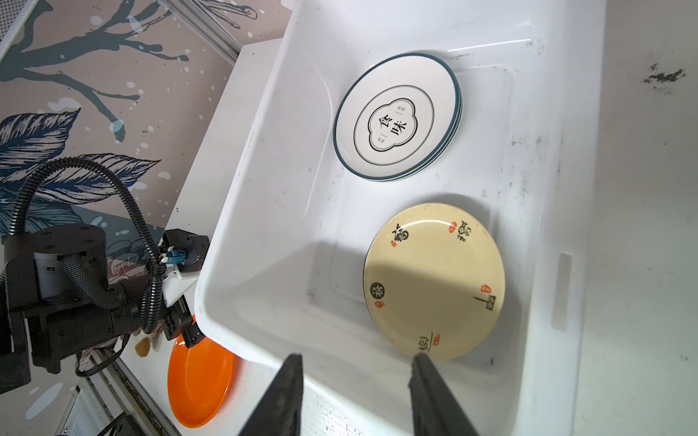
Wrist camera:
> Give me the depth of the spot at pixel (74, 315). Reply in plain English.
As far as I can tell, the spot at pixel (74, 315) is 30.9cm from the camera.
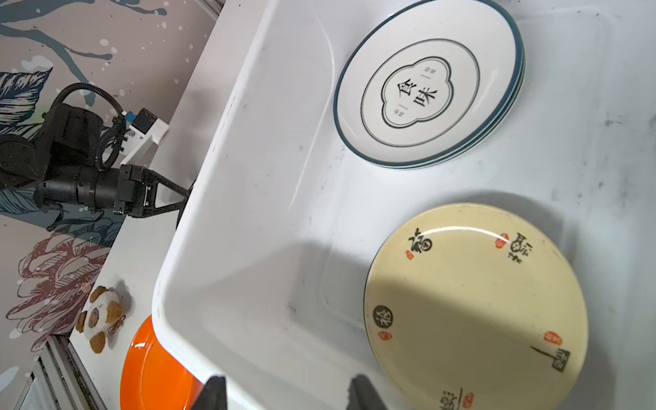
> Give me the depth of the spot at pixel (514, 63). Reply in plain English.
As far as I can tell, the spot at pixel (514, 63) is 31.6cm from the camera.
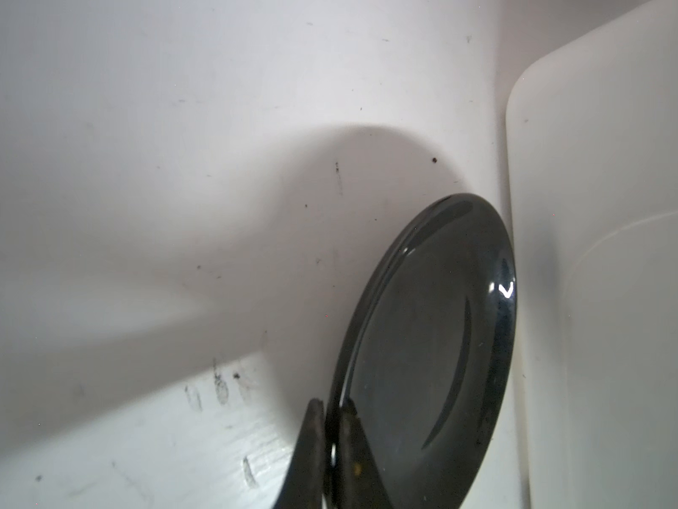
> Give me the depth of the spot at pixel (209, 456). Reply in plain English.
As far as I can tell, the spot at pixel (209, 456) is 10.4cm from the camera.
